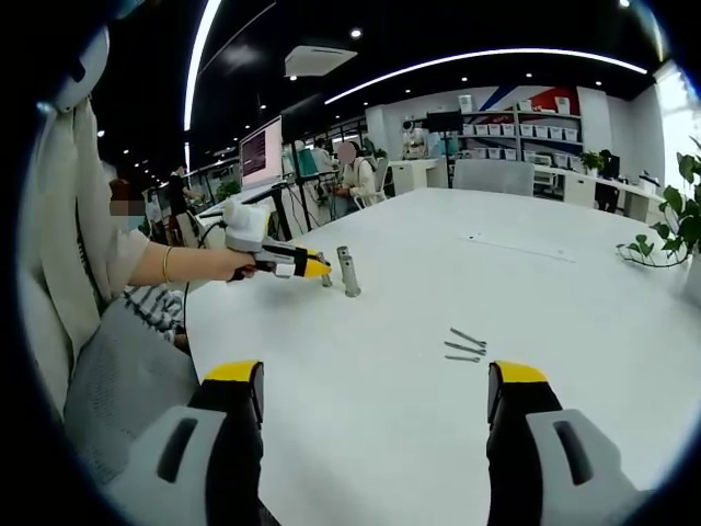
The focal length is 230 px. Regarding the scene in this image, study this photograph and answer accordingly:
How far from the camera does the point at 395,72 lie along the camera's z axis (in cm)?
355.8

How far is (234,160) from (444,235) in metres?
5.71

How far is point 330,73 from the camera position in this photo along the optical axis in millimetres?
3540

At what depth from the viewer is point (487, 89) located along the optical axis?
3.86 m

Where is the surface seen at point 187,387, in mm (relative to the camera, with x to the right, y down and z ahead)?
(-251, 175, 218)

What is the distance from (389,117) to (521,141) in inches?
147.82

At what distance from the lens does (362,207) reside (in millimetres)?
2348

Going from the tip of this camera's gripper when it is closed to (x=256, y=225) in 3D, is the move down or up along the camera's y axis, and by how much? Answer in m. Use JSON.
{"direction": "up", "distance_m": 0.119}

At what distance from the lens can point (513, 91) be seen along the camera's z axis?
3.45m

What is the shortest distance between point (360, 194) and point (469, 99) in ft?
14.71

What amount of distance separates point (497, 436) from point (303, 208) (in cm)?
215.0

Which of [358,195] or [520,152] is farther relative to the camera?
[520,152]

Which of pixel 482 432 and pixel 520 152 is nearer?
pixel 482 432

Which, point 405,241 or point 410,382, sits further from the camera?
point 405,241

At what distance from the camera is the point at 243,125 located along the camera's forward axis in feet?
13.25

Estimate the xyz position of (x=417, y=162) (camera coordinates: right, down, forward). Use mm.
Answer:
(830, -1603, 3365)

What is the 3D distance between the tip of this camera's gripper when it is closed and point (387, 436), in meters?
0.10

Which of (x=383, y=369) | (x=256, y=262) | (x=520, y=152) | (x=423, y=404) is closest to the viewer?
(x=423, y=404)

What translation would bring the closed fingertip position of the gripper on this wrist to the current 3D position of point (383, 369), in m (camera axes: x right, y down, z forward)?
(0.016, 0.054, 0.107)

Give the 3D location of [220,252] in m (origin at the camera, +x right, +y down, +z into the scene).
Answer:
(-0.225, -0.017, 0.309)

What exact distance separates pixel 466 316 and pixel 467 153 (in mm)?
5562

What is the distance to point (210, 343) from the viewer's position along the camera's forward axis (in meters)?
0.30

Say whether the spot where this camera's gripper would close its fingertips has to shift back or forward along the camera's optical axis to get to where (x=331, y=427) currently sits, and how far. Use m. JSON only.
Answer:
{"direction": "forward", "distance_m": 0.049}

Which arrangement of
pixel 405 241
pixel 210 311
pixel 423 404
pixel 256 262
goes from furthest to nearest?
pixel 405 241 → pixel 210 311 → pixel 256 262 → pixel 423 404

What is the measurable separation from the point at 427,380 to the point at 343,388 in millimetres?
88

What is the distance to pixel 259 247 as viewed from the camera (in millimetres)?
323

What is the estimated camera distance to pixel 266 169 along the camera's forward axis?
744mm
